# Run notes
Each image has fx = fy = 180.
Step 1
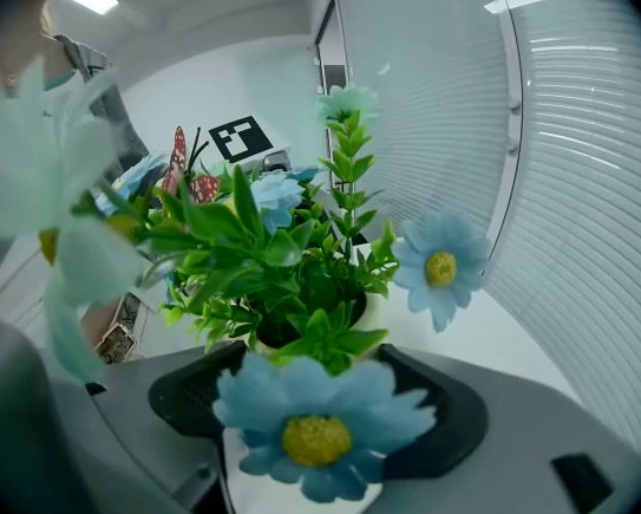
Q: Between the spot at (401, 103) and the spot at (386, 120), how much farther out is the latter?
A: ~14.1cm
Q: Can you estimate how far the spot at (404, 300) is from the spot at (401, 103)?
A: ~78.2cm
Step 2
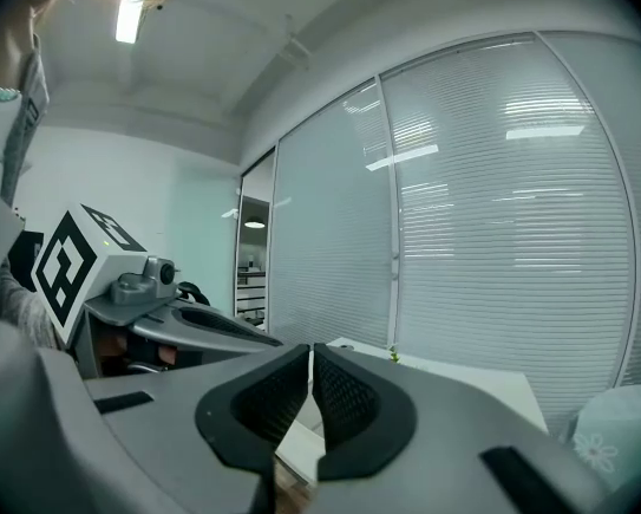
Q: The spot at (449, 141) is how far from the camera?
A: ~63.8cm
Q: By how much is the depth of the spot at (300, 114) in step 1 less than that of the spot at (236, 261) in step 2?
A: 50.3cm
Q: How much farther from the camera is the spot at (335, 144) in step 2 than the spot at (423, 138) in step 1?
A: 55.6cm
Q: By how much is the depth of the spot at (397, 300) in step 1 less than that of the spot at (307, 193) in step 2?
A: 89.4cm
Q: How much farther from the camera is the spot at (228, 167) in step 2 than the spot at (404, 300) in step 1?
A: 175.5cm
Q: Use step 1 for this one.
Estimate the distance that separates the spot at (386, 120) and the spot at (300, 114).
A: ~148.1cm
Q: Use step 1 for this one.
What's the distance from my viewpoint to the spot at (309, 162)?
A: ~202.5cm
